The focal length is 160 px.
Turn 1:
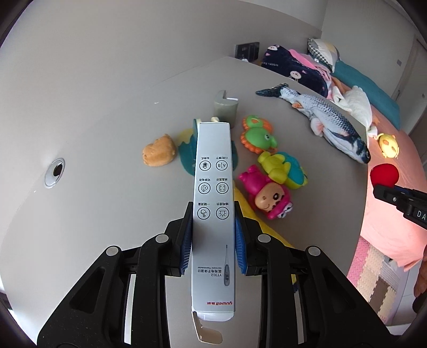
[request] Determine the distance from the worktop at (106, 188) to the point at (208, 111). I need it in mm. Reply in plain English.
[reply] Approximately 206 mm.
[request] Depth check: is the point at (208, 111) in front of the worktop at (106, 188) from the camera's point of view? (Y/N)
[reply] N
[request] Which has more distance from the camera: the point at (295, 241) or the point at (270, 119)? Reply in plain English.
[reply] Probably the point at (270, 119).
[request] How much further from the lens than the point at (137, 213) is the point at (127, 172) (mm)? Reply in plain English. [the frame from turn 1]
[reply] It's 30 mm farther away.
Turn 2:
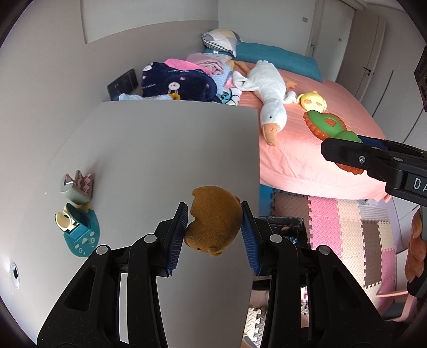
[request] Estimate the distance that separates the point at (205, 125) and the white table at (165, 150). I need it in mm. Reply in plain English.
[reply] Close to 101 mm.
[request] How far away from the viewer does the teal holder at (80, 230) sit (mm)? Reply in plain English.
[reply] It's 173 mm away.
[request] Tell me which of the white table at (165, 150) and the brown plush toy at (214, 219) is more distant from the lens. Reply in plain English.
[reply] The white table sits farther back.
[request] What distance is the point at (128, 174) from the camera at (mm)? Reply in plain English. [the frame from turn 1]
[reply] Estimated at 201 mm.
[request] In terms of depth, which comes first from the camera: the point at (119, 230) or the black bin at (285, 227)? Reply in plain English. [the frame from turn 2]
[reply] That would be the point at (119, 230).
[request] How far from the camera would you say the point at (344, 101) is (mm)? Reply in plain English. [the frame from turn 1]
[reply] I'd say 748 mm.
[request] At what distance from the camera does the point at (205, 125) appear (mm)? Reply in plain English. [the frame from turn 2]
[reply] Around 334 mm.
